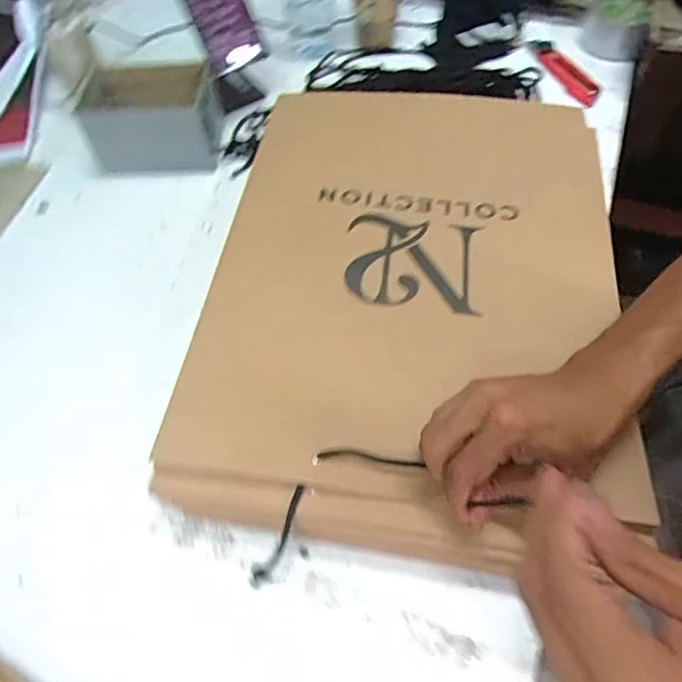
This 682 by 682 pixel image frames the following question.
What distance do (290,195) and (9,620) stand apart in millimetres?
399

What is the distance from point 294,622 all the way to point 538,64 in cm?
73.6

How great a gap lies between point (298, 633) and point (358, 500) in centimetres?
10.3

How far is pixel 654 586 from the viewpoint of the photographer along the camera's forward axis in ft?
0.653

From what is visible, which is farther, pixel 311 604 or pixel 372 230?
pixel 372 230

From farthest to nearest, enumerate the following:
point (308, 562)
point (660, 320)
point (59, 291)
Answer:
1. point (59, 291)
2. point (308, 562)
3. point (660, 320)

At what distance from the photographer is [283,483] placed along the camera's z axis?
0.351 m

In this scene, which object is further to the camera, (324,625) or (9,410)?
(9,410)

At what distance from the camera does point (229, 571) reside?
0.380 m

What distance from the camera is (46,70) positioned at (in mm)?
727

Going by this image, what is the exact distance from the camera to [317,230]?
48.1cm

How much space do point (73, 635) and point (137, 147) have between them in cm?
49.9

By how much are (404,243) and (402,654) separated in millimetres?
319

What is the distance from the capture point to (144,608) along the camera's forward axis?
37.0 centimetres

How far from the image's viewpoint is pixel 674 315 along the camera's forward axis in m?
0.339

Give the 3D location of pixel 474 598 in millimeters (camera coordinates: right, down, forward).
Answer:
(92, 177, 360)

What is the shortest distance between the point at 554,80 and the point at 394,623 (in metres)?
0.685

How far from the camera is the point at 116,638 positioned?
36.1 cm

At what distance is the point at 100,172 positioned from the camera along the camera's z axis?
63.7cm

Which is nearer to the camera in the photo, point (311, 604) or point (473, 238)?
point (311, 604)

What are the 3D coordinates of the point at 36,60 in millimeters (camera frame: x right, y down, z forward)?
(-426, -391, 731)

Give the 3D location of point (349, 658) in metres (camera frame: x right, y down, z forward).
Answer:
(0.006, 0.214, 0.354)

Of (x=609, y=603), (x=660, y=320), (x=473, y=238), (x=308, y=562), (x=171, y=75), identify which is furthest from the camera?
(x=171, y=75)
